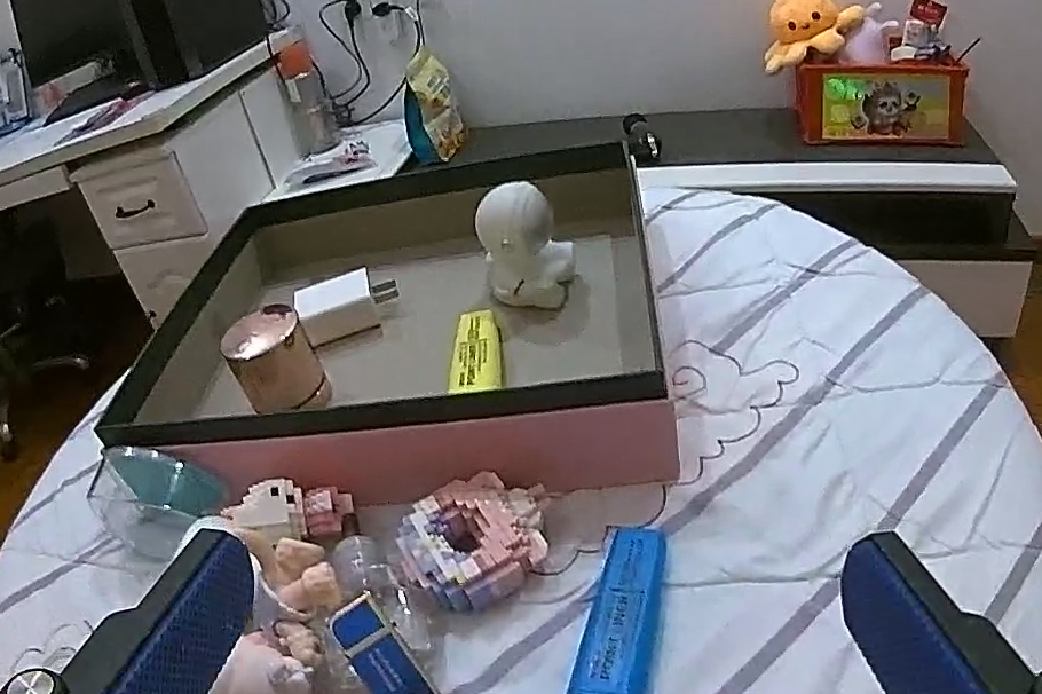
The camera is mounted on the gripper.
### Which half of the photo should I crop off to remove the white charger, left or right?
Left

### If the photo is revealed on screen with a downward wipe, which of the white charger or the doll shows up first?
The white charger

### If air were blown at the white charger from the outside inward toward the photo's middle, which way would the white charger be pushed, left or right?
Right

### Which way would a fan aimed from the doll at the white figurine push the air, right or left as seen by the camera?
Right

### Which way should the camera pan to bring the doll to the middle of the frame: right or left?
Left

### Suppose the right side of the image were blacked out. Would the rose-gold tin at (277, 362) be hidden?
No

